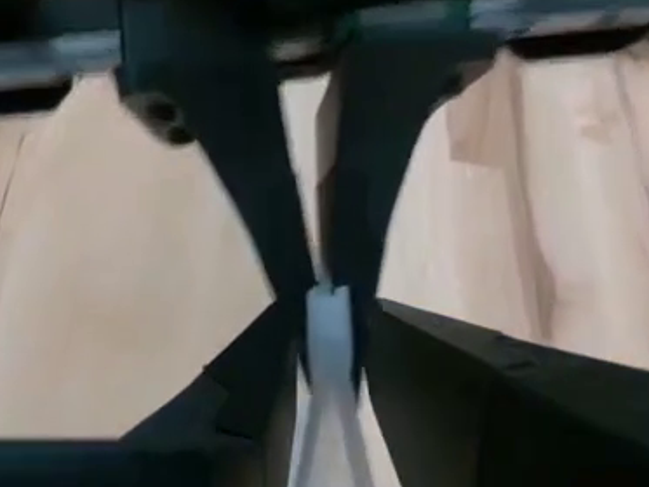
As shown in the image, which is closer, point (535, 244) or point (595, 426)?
point (595, 426)

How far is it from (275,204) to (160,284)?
166 millimetres

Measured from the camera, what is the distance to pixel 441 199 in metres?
0.318

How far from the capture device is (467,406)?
0.219 ft

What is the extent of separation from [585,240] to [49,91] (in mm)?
297

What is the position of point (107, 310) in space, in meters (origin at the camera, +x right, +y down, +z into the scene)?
(-0.099, 0.030, 0.249)

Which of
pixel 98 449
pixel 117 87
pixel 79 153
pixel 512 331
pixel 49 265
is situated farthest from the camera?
pixel 512 331

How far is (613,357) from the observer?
1.015 ft

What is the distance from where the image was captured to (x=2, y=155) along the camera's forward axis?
0.262 m

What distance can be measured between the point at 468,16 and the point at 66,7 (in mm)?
85

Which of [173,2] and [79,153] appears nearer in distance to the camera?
[173,2]

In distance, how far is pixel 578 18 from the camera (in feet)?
0.417

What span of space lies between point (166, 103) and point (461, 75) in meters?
0.057

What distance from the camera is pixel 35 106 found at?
13.4cm

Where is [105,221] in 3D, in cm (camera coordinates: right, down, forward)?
(-10.6, -1.1, 26.4)

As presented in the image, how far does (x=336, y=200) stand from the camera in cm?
11.3

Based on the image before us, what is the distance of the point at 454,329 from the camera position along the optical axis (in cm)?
7.7

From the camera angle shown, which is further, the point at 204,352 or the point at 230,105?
the point at 204,352

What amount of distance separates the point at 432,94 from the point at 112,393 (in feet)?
0.640

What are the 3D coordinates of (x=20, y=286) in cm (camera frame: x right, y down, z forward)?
(-13.7, 1.9, 24.3)

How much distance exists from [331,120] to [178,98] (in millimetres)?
32

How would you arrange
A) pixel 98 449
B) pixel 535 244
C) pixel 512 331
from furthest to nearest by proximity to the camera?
pixel 535 244, pixel 512 331, pixel 98 449

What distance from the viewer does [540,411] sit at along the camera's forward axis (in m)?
0.054
